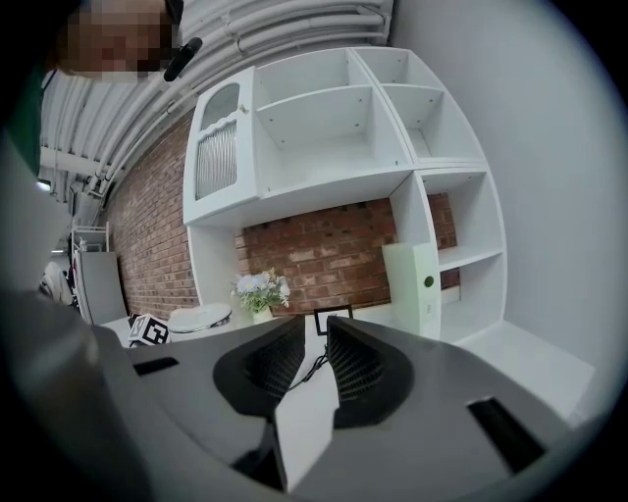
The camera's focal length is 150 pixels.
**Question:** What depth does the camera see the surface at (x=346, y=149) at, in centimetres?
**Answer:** Approx. 57.7 centimetres.

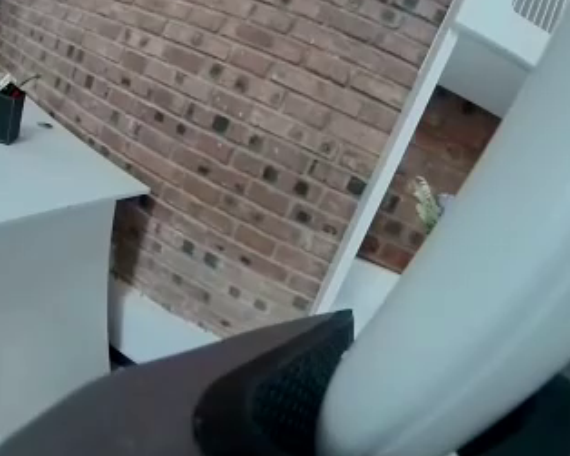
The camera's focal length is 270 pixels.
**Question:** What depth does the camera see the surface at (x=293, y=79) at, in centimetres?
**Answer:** Approx. 62.7 centimetres.

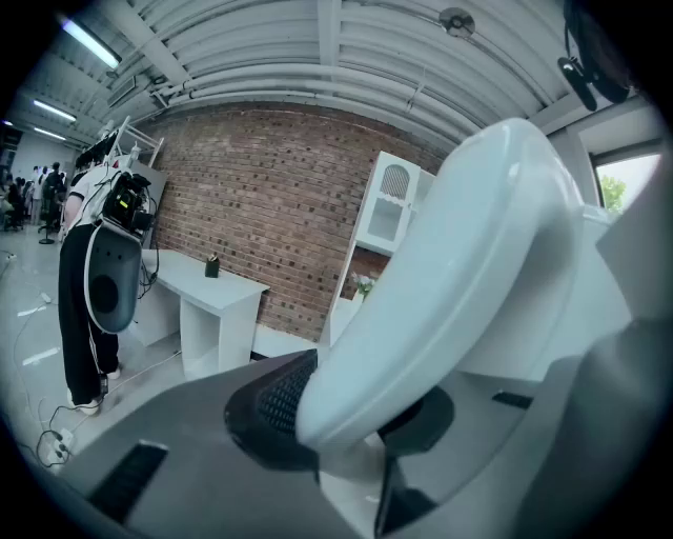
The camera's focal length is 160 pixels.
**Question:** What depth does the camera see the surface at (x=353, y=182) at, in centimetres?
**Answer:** Approx. 128.2 centimetres.

